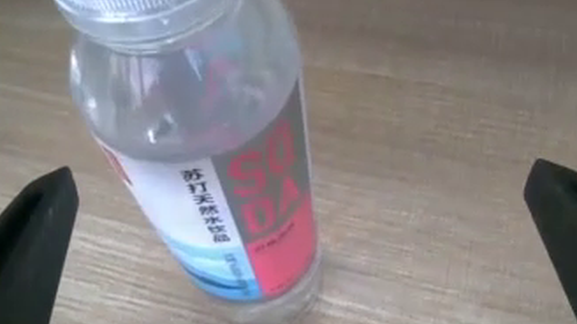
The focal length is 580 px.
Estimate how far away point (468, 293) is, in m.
0.268
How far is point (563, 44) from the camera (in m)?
0.325
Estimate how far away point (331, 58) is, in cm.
34.9
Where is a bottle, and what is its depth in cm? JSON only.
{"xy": [187, 57], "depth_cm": 11.6}
